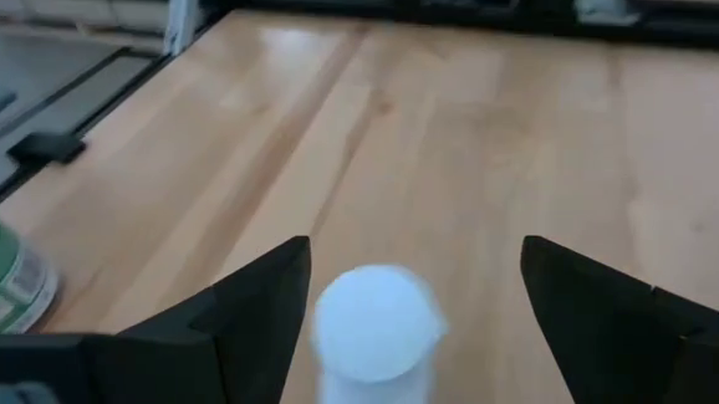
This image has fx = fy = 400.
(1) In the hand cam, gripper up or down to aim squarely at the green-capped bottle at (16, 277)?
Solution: down
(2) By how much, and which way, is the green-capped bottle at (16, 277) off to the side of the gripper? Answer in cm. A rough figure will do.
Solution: left by 19 cm
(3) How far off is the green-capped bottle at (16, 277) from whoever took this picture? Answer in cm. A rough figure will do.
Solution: 20 cm
